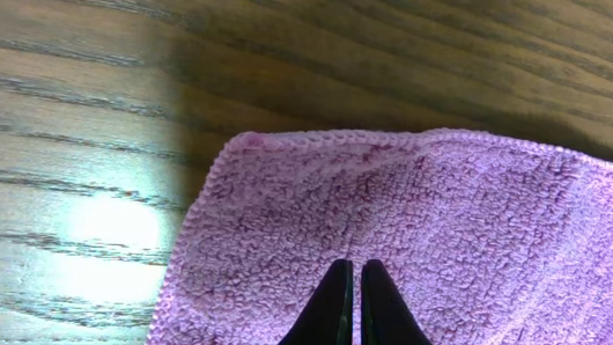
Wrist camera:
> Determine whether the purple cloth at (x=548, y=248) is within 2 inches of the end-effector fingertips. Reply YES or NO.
NO
